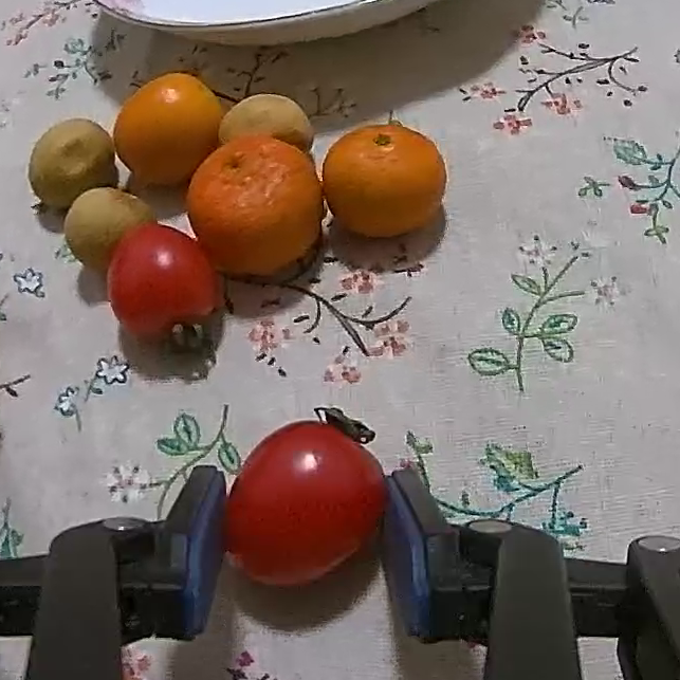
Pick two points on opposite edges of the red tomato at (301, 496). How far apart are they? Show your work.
Actual size: about 2.7 cm
Opposite edges: (265, 438), (343, 564)
Size in pixels = sqrt((343 - 265)^2 + (564 - 438)^2) = 148 px
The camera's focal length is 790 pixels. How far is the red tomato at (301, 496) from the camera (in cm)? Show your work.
Distance = focal length * actual size / size in pixels = 790 * 2.7 / 148 = 14.4 cm
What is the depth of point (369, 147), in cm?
20.0
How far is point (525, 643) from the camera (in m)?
0.070
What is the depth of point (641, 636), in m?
0.078
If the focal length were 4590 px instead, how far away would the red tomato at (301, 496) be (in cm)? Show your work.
Distance = focal length * actual size / size in pixels = 4590 * 2.7 / 148 = 83.7 cm
